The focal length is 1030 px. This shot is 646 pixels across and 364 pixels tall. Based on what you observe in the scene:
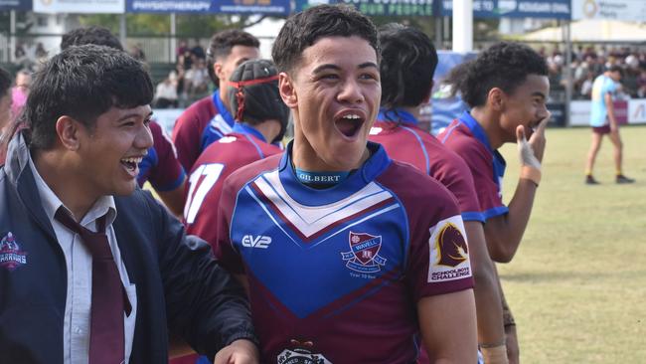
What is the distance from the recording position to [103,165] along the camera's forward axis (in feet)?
9.20

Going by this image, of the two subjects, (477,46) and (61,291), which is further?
(477,46)

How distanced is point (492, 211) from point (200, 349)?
5.59ft

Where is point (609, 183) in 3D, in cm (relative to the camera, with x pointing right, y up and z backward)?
(484, -3, -1745)

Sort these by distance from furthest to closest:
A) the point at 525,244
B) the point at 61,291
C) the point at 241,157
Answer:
the point at 525,244 → the point at 241,157 → the point at 61,291

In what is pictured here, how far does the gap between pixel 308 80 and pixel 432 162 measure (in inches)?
38.7

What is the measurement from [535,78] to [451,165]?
1275mm

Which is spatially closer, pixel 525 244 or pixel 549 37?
pixel 525 244

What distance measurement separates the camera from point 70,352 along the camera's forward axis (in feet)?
8.87

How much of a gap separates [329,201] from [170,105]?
28.6 metres

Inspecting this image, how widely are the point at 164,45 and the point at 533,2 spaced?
1291 cm

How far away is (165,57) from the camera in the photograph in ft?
112

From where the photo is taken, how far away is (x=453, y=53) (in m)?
11.4

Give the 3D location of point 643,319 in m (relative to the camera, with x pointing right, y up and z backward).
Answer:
(2.48, -1.07, -8.00)

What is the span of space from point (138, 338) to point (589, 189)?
47.8 ft

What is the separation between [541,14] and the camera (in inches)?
1430

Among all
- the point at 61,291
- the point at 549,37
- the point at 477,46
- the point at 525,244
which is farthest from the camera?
the point at 549,37

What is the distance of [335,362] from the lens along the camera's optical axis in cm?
286

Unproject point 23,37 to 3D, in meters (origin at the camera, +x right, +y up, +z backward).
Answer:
(-8.84, 4.26, -30.47)

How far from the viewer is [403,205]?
2.84 m

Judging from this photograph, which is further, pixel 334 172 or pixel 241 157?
pixel 241 157

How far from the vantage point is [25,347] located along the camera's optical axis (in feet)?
8.50

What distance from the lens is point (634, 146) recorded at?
84.2ft
